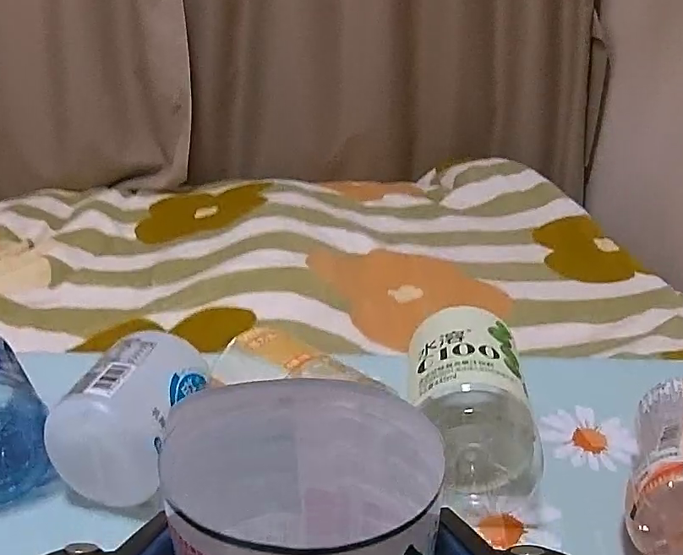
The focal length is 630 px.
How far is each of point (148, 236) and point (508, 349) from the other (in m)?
0.929

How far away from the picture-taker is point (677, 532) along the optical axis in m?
0.232

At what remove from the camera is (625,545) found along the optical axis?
25.8 centimetres

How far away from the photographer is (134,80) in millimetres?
1297

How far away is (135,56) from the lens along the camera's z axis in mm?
1265

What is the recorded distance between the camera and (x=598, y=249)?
1.011 meters

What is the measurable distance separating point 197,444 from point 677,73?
47.99 inches

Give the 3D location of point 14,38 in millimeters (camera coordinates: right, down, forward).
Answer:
(-732, -584, 1245)

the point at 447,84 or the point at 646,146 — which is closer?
the point at 646,146

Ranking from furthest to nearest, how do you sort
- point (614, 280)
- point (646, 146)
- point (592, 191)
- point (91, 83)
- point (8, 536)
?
point (592, 191), point (91, 83), point (646, 146), point (614, 280), point (8, 536)

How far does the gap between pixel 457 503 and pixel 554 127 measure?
1.344 meters

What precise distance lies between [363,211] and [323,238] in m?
0.220

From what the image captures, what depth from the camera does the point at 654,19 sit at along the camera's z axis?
1089 mm

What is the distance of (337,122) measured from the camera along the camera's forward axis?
1470mm

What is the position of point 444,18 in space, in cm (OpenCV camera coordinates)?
(24.6, -62.5, 140.5)

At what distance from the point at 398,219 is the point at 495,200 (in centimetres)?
21.3

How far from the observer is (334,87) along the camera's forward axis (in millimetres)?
1437

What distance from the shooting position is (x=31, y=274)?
0.948 m

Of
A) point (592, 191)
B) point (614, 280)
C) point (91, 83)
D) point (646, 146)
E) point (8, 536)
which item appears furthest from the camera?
point (592, 191)

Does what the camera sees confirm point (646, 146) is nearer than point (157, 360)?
No

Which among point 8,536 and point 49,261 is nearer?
point 8,536

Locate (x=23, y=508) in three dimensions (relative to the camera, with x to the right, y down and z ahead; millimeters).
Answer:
(-155, 108, 264)

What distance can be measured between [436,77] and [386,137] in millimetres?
196
